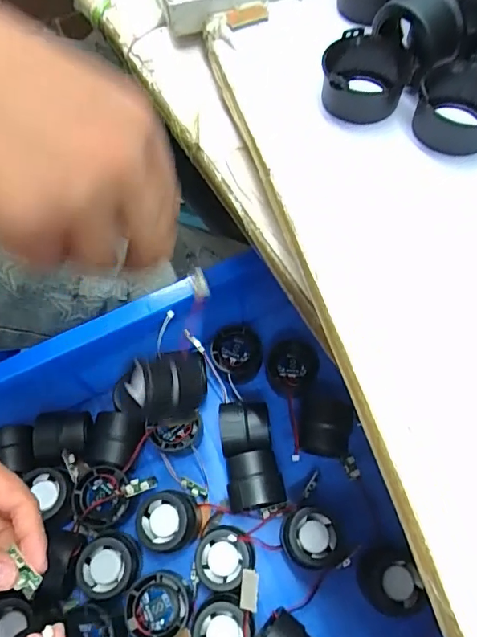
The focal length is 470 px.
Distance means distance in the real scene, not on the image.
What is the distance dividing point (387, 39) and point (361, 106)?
48 millimetres

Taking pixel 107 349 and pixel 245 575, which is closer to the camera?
pixel 245 575

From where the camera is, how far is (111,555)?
16.34 inches

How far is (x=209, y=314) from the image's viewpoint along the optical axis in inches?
19.05

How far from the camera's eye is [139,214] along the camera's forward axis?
0.653 ft

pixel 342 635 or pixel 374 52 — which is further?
pixel 342 635

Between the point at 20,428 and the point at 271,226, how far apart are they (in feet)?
1.124

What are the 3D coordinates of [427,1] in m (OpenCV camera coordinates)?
(0.107, -0.179, 0.265)

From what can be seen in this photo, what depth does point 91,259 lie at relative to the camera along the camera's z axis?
205 mm

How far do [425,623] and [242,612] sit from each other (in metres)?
0.170

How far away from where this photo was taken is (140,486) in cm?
42.6

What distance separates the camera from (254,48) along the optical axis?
34.1cm

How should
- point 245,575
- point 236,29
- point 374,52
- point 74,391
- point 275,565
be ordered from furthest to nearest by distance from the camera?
point 74,391 > point 275,565 > point 245,575 > point 236,29 > point 374,52

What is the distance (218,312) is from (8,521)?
0.265 m

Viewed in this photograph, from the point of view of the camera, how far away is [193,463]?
0.484 meters

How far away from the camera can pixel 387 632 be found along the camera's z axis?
42.2 centimetres

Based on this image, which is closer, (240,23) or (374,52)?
(374,52)

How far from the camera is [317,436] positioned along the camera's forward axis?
1.445 feet

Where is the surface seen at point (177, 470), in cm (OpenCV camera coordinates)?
(-6.2, 15.6, 48.1)

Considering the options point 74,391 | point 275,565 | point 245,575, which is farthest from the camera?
point 74,391

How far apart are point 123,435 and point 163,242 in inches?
10.69

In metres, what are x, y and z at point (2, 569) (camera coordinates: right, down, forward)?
(-0.132, 0.140, 0.262)

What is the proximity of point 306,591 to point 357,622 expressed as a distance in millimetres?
55
